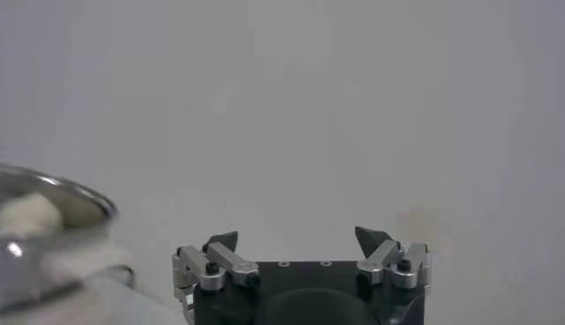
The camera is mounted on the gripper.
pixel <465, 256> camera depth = 51 centimeters.
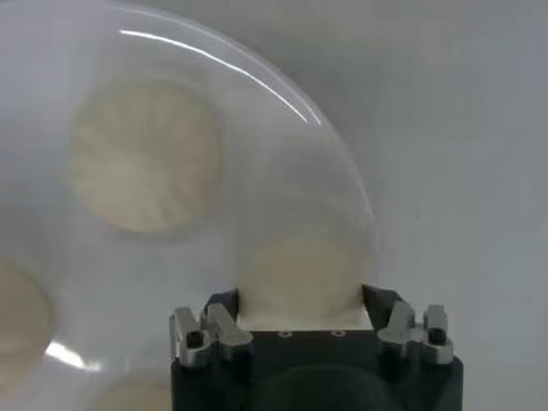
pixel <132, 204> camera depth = 23 centimeters.
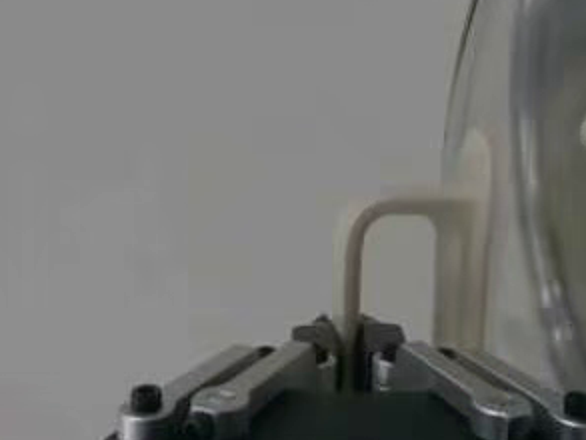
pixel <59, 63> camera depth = 50 centimeters.
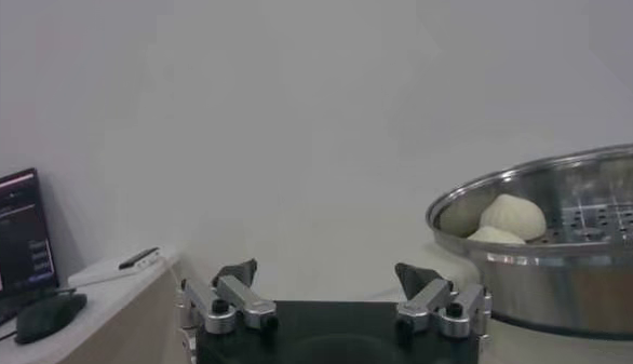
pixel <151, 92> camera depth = 70 centimeters.
